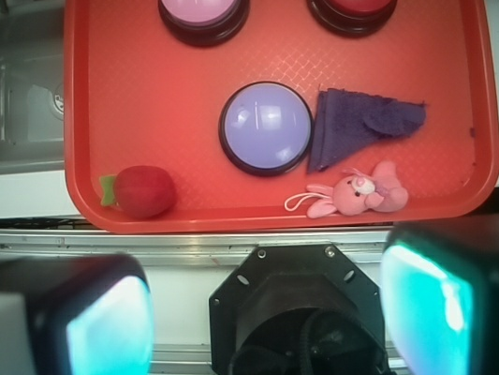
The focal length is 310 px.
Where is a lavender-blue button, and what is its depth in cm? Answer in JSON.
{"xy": [266, 125], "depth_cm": 25.5}
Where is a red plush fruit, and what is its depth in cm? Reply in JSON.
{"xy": [146, 191], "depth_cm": 24.3}
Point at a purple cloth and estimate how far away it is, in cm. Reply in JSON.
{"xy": [355, 125], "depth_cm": 27.5}
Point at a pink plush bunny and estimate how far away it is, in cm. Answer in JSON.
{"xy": [358, 193], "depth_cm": 25.7}
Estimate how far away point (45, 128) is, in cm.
28.6
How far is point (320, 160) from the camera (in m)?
0.274
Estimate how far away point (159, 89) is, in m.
0.286
